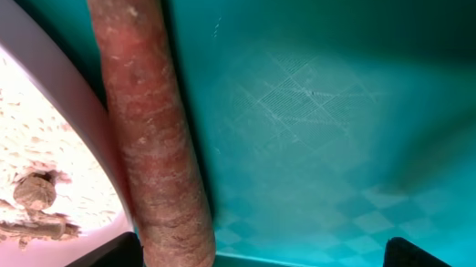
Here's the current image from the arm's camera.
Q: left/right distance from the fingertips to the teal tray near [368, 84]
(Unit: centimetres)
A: 2.8 centimeters right
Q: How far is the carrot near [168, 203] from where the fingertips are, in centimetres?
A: 3.3 centimeters
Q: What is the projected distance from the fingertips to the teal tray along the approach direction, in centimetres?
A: 0.6 centimeters
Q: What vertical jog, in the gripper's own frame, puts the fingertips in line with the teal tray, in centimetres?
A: 5.2 centimeters up
